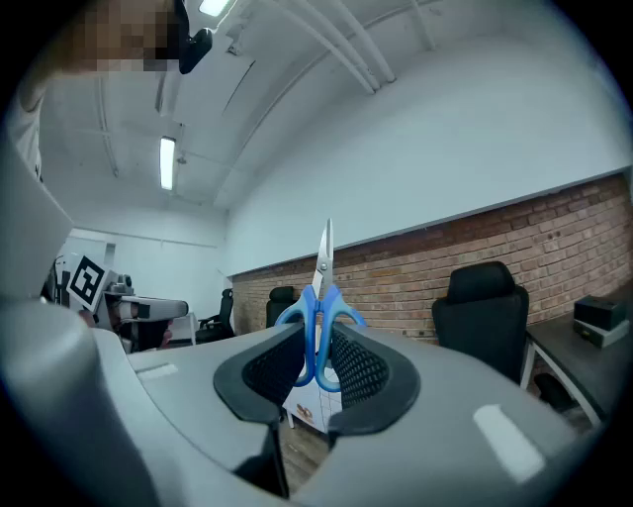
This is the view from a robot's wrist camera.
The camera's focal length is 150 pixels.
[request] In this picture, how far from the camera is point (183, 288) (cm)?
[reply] about 246.1 cm
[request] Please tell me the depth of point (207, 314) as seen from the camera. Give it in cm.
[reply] about 269.1 cm
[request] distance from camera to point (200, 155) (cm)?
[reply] about 181.3 cm
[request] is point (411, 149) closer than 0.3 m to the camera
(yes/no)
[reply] no
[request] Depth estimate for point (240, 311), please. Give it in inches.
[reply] about 105.4 in
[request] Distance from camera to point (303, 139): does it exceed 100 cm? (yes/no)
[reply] yes
